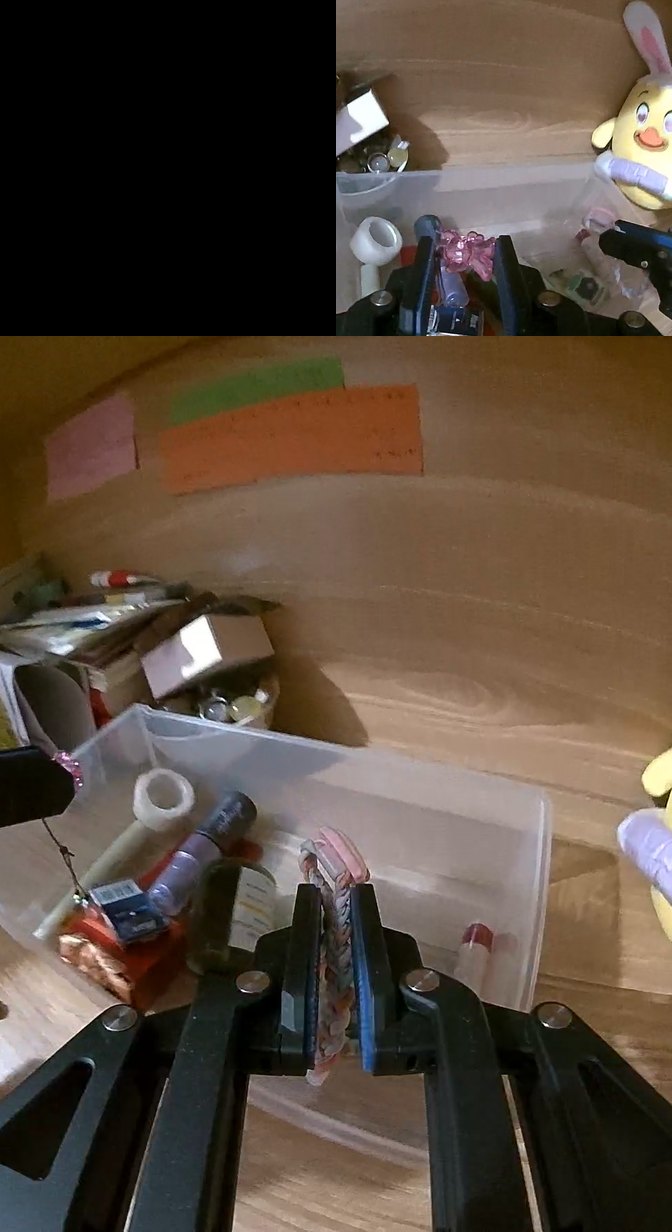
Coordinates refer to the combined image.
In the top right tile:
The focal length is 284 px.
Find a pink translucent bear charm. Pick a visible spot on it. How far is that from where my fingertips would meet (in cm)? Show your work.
Where the fingertips would meet: at (465, 247), depth ≈ 13.1 cm
Pink translucent bear charm: at (467, 258), depth ≈ 12.8 cm
Ahead = object depth - fingertip depth = 12.8 - 13.1 = -0.3 cm
Right of the fingertips ≈ 0.1 cm
Down from the fingertips ≈ 0.5 cm
Total distance = √(ahead² + right² + down²) = √((-0.3)² + 0.1² + 0.5²) = 0.6 cm
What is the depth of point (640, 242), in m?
0.148
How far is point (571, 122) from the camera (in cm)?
38.0
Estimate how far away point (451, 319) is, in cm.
17.5
